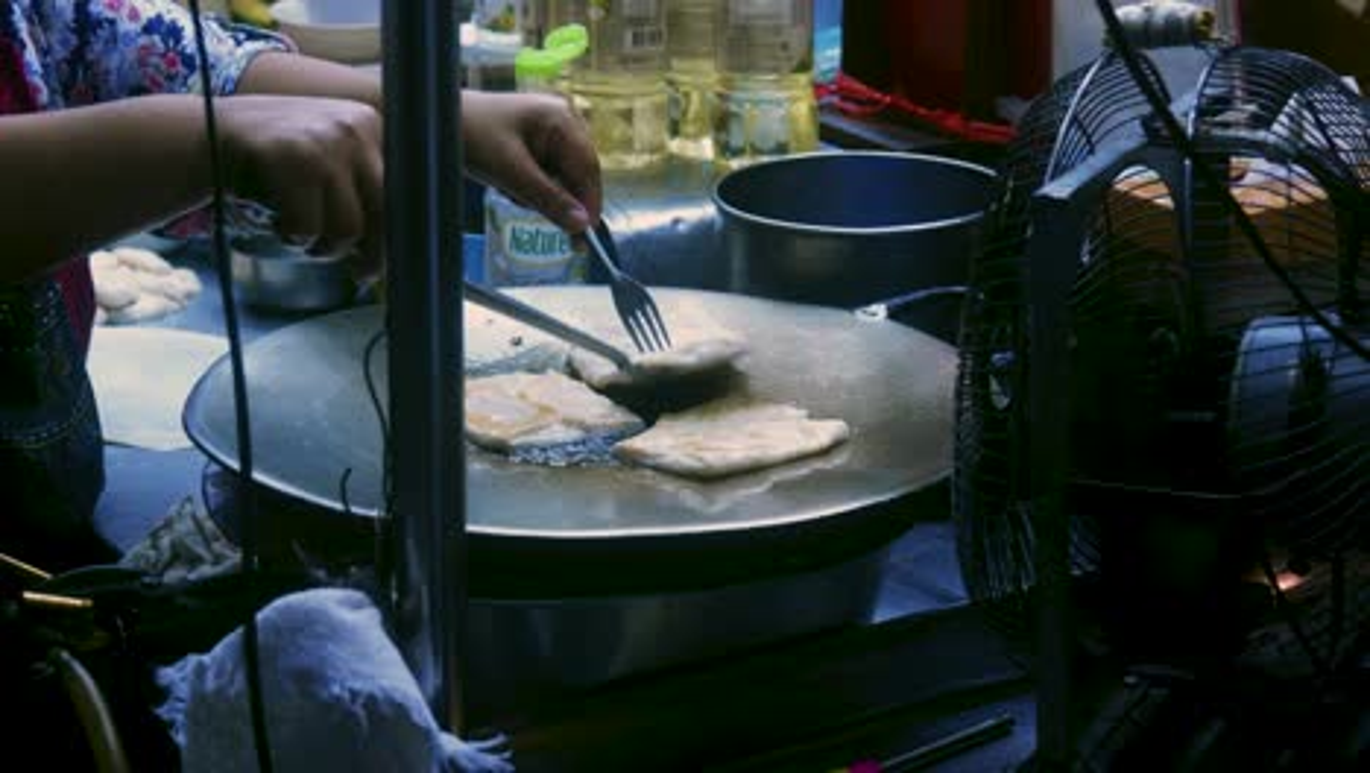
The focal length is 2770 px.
A string stretched from the flat round griddle @ (607, 499) to the stainless steel pot @ (850, 226) would measure 1.7 ft.
From where the picture was taken, the stainless steel pot @ (850, 226) is about 6.9 ft away.
The direct distance between the metal spatula @ (545, 323) and the flat roti dough @ (730, 437) works out to 0.5 ft.
The z-distance from the camera to the flat roti dough @ (730, 437) is 5.6 ft.
From the viewpoint of this photo, the flat round griddle @ (607, 499) is 5.4 ft away.
The camera sees the metal spatula @ (545, 323) at a depth of 5.7 ft.
